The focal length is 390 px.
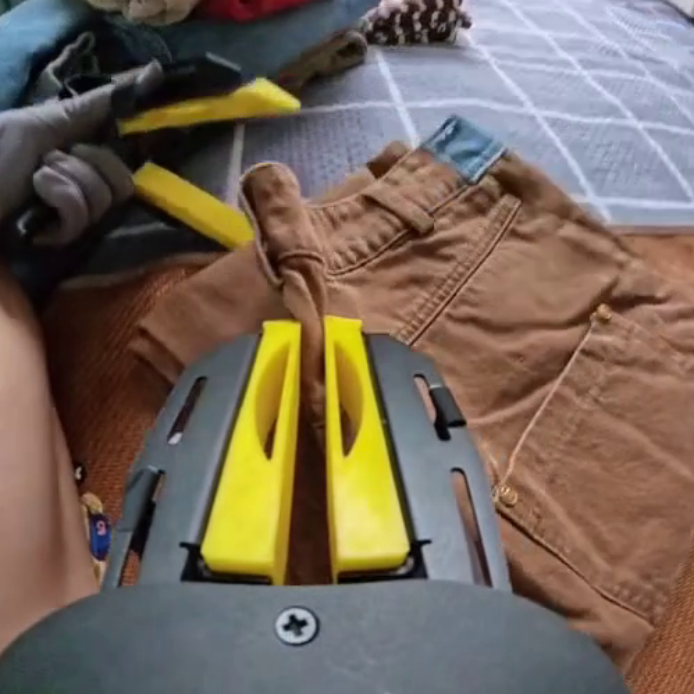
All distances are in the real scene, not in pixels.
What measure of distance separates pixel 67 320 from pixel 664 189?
71.3 cm

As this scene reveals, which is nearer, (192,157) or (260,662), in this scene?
(260,662)

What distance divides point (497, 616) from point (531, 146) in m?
0.51

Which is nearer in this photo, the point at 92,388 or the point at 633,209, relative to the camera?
the point at 92,388

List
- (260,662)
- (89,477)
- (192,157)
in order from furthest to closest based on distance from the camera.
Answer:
1. (192,157)
2. (89,477)
3. (260,662)

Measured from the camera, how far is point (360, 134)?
1.334 ft

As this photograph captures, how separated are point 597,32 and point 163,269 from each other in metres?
1.09

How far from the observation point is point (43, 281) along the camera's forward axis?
290 millimetres

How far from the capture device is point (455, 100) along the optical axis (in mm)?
451

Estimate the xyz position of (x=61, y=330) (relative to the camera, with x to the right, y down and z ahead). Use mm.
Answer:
(-248, -12, 287)

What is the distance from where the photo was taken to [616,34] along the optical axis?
2.162ft

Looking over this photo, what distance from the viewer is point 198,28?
0.30 meters

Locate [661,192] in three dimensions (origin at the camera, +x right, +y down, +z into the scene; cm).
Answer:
(42.4, -19.9, 40.2)

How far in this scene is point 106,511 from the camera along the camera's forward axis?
9.10 inches

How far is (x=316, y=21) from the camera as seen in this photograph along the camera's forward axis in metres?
0.36

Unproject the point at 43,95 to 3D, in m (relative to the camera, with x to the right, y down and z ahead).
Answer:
(-0.284, -0.234, 0.251)

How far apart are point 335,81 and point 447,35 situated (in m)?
0.27

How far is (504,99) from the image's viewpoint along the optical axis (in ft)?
1.53

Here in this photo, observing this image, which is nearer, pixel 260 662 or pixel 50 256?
pixel 260 662

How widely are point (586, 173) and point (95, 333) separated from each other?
0.56 metres

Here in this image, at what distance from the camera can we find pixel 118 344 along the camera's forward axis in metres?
0.28

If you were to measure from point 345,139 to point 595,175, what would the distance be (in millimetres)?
314

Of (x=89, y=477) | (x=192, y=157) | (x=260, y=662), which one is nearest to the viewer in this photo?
(x=260, y=662)
